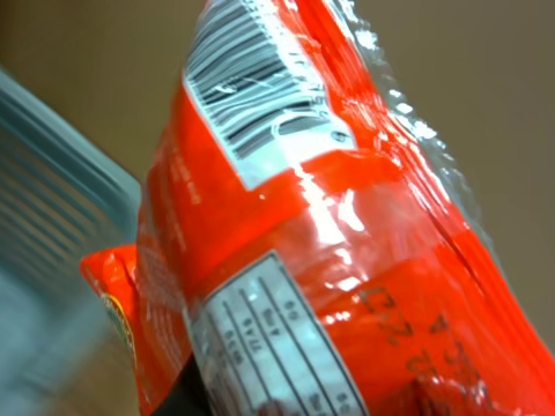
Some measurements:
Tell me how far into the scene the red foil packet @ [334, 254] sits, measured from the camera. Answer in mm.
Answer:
approximately 64 millimeters
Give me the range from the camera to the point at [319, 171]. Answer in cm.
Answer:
approximately 6.9 centimeters
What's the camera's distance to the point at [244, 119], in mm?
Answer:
approximately 73 millimeters
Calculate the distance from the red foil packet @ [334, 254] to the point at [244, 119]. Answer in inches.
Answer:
approximately 1.2 inches
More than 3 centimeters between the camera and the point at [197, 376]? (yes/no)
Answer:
yes
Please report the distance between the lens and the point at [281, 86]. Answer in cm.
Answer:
approximately 7.5 centimeters
